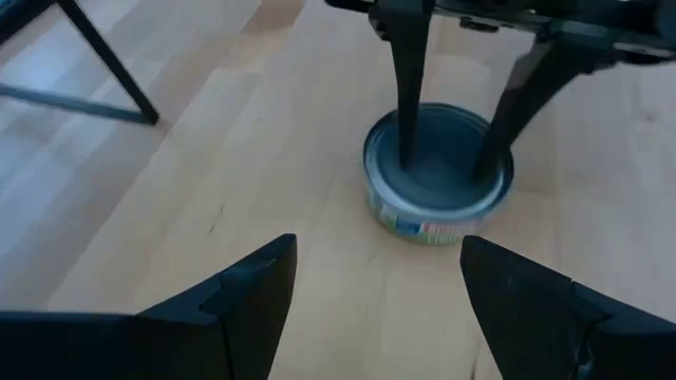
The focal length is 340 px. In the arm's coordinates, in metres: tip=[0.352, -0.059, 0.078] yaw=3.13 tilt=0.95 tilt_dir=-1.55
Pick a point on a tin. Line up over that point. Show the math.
Tin: pixel (438, 179)
Spot straight below the gripper: (367, 320)
Offset right in the image ≈ 0.045 m
Offset up in the image ≈ 0.075 m
Image right, in the arm's axes = (cos(yaw), sin(yaw)) = (cos(3.13), sin(3.13)) = (-1.000, 0.012)
Image up, in the arm's axes = (-sin(yaw), cos(yaw)) = (-0.012, -1.000)
Move = offset right · image right + offset up · image up = 0.045 · (-1.000, 0.012) + 0.075 · (-0.012, -1.000) = (-0.046, -0.074) m
Goal = tip + move = (0.352, -0.059) + (-0.046, -0.074) = (0.306, -0.133) m
Distance to move = √((-0.046)² + (-0.074)²) = 0.087 m
Lined up already (within 0.02 m)? 0.087 ≥ 0.02, so no
